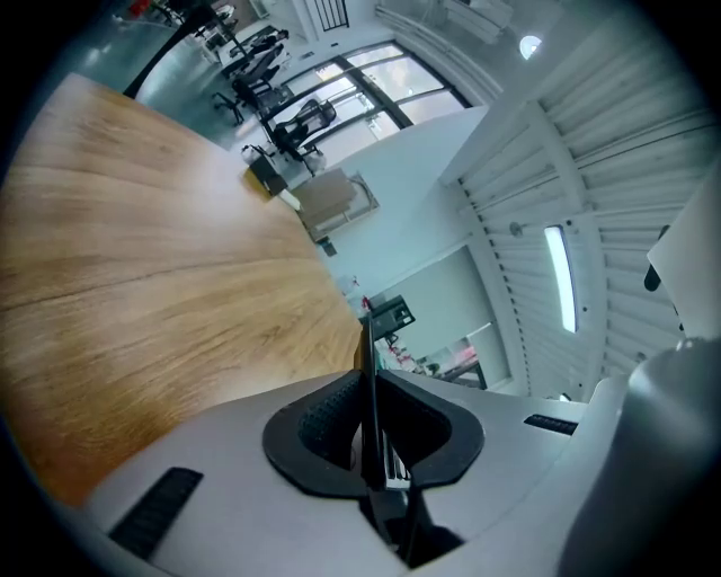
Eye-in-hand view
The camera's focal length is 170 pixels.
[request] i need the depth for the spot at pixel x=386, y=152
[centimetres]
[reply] 248.1 centimetres.
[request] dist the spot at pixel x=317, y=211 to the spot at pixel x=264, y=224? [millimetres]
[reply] Somewhere around 2210 millimetres.
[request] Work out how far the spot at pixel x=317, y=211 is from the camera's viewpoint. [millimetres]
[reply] That's 2436 millimetres.
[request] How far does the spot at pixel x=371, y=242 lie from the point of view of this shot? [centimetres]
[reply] Close to 277.0 centimetres.
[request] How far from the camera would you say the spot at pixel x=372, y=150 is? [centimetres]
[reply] I'd say 248.8 centimetres.
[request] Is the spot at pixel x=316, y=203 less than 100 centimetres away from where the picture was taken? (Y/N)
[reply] N.
